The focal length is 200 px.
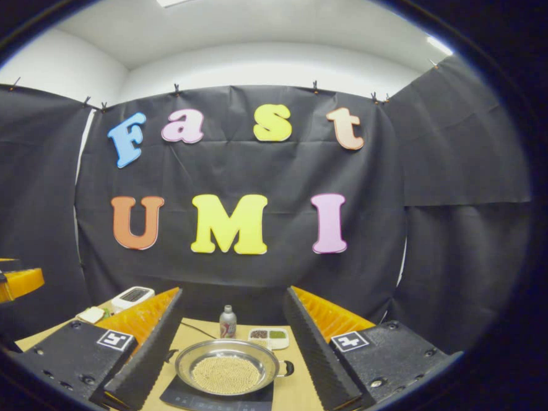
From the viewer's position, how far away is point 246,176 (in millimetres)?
897

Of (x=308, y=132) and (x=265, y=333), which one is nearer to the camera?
(x=265, y=333)

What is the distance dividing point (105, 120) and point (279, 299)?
1715 millimetres

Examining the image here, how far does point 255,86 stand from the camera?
38.64 inches

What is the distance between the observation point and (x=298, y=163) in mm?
908

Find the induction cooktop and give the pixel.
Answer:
(213, 401)

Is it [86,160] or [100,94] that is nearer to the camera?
[86,160]

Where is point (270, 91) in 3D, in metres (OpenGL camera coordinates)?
(0.018, 0.743, -0.976)

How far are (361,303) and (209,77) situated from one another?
182.1cm

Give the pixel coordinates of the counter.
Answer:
[293,396]

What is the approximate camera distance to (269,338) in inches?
24.11

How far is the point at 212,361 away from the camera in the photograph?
1.334 feet

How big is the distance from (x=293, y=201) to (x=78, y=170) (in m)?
1.403

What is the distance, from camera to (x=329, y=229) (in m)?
0.859

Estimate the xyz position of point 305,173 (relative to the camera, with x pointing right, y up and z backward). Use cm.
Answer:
(14.7, 16.3, -89.5)

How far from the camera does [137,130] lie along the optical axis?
2.972 ft

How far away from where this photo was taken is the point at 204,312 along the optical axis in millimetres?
797

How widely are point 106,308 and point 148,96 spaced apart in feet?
5.303

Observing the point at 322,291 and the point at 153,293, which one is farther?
the point at 322,291

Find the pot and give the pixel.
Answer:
(228, 373)
